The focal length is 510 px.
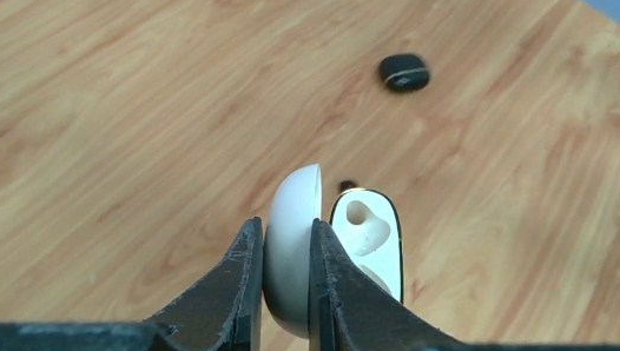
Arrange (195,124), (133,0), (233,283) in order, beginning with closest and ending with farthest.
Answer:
(233,283) < (195,124) < (133,0)

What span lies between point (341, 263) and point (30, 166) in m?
0.40

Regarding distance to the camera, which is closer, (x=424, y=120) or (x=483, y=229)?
(x=483, y=229)

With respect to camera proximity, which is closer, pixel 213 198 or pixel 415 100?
pixel 213 198

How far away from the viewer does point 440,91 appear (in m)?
0.57

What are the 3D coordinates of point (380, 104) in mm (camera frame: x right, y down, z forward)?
(73, -75, 539)

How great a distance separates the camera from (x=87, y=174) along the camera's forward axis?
43.4 cm

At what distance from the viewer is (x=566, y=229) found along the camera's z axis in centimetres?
51.0

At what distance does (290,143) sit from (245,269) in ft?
1.28

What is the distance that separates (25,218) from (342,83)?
32.8 centimetres

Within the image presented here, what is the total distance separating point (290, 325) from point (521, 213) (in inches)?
17.04

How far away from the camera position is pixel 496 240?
1.600 feet

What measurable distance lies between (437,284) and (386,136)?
0.512 feet

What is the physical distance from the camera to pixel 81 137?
450mm

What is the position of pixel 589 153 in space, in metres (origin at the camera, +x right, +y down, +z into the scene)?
(0.307, -0.024, 0.567)

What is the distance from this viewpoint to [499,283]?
0.47 meters

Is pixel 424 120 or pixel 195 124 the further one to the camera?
pixel 424 120

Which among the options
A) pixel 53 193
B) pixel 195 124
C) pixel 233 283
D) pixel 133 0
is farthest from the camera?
pixel 133 0

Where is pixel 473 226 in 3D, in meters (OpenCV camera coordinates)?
(0.155, 0.049, 0.490)

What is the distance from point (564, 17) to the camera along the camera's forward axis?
0.68 m

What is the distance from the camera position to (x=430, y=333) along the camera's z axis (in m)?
0.07

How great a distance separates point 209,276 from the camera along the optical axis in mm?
101

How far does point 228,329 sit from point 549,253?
0.48 m
